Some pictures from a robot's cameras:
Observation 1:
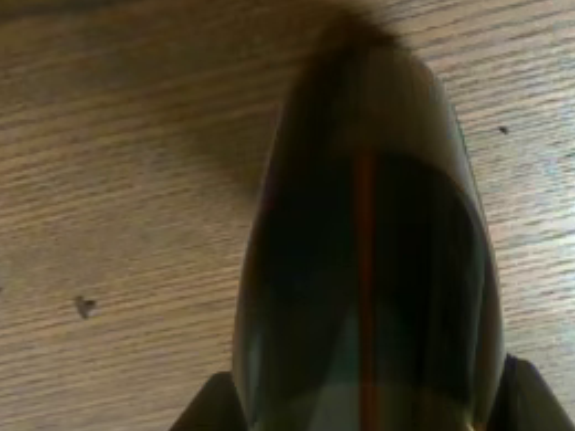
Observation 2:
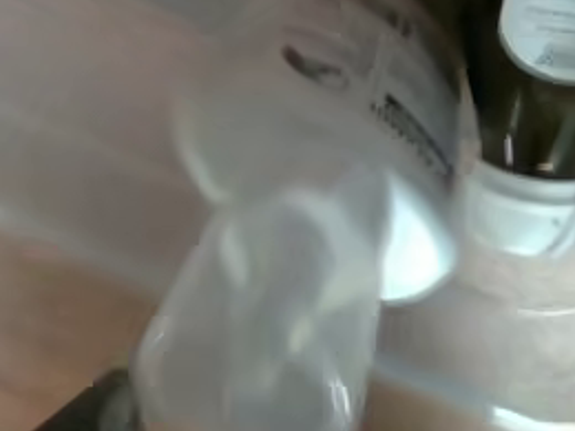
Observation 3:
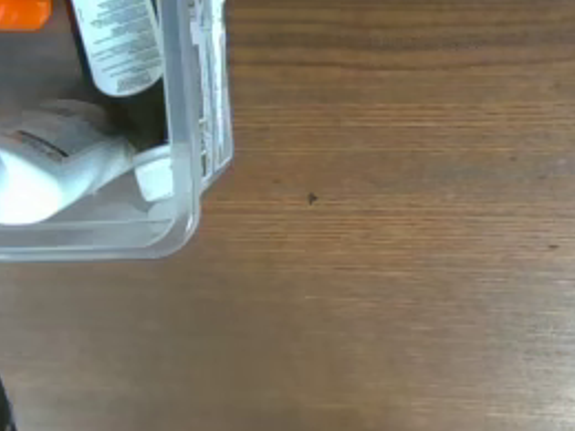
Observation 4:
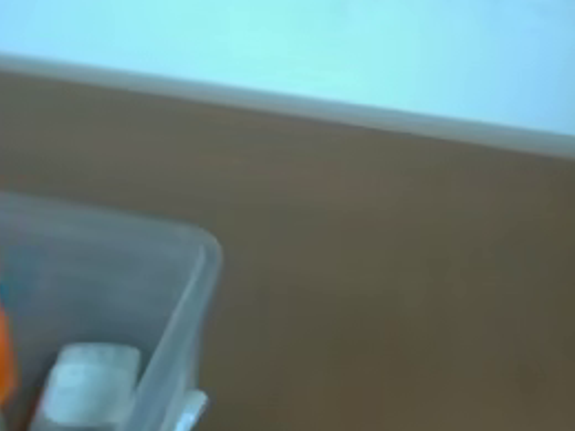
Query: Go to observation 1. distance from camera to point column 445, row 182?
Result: 99 millimeters.
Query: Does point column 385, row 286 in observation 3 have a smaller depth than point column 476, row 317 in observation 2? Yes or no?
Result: No.
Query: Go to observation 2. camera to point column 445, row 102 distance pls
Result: 164 millimeters.
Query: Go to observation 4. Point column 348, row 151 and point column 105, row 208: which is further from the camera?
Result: Point column 348, row 151.
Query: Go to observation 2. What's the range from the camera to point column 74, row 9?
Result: 232 millimeters.
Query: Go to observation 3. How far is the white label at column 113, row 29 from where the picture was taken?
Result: 313 millimeters.
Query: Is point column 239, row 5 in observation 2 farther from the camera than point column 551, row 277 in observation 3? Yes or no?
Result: No.
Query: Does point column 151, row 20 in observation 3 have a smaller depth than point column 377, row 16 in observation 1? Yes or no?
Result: No.
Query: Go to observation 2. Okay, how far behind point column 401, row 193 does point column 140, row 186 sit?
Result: 134 millimeters.
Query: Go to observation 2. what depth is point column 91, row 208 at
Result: 277 millimeters.
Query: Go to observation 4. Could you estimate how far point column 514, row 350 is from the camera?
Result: 410 millimeters.
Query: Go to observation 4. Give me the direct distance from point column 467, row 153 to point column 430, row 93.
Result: 74 millimeters.
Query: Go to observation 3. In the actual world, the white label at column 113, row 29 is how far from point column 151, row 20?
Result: 17 millimeters.
